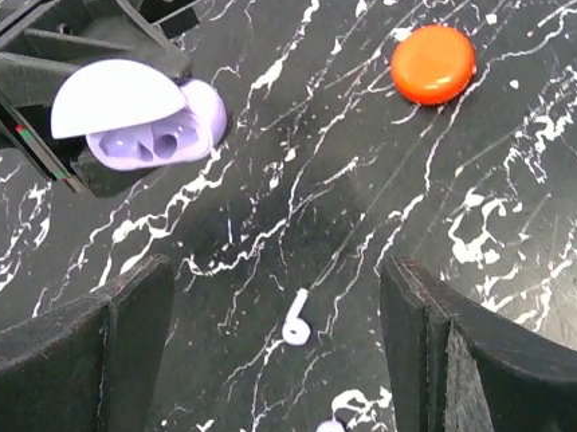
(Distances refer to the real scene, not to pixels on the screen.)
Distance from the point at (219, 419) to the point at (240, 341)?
0.049 meters.
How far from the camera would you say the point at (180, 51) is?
0.190 meters.
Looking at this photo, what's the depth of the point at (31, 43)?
0.209 meters.
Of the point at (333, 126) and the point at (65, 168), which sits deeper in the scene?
The point at (333, 126).
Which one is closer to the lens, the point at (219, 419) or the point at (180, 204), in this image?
The point at (219, 419).
